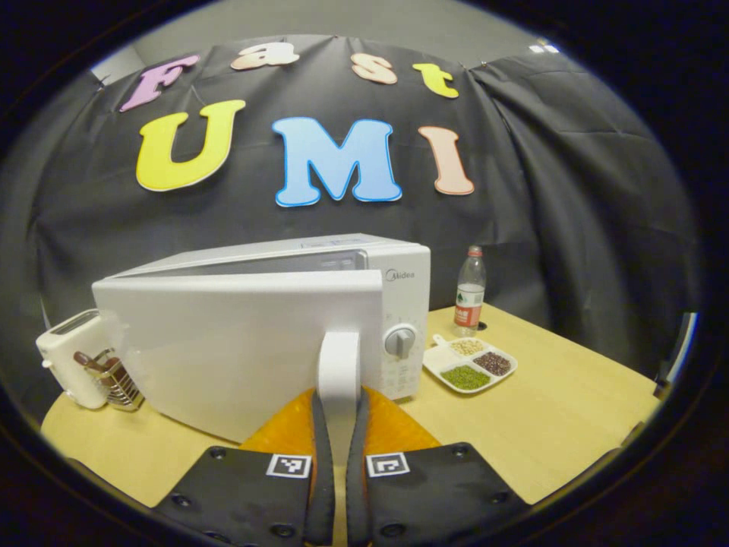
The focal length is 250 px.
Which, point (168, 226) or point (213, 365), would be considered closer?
point (213, 365)

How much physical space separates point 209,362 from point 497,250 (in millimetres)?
918

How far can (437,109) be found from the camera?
0.707 metres

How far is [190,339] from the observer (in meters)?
0.135

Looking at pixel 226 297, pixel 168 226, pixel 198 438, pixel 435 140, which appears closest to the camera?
pixel 226 297

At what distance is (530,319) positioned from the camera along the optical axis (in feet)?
2.827

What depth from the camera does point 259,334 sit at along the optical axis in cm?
13.5

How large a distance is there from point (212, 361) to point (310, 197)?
55.5cm

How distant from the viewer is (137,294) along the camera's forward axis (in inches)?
4.93

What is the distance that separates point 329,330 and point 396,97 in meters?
0.920

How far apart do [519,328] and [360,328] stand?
60.9 centimetres

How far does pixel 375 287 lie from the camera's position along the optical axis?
0.137m

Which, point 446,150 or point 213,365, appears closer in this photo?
point 213,365

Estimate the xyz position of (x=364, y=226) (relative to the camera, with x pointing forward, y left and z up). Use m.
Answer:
(0.671, -0.003, 0.149)

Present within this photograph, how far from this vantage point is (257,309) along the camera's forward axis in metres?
0.131

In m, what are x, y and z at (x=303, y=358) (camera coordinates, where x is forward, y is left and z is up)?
(0.140, 0.037, -0.061)

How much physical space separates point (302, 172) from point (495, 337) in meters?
0.690

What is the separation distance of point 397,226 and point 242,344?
62.9 centimetres

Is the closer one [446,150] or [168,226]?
[168,226]

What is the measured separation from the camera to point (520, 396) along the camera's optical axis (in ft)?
0.993

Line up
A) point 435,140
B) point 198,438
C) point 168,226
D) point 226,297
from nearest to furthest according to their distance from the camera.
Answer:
point 226,297 < point 198,438 < point 168,226 < point 435,140

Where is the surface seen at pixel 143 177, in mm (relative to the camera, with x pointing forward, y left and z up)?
(396, 579, 305)

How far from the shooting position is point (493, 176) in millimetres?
799
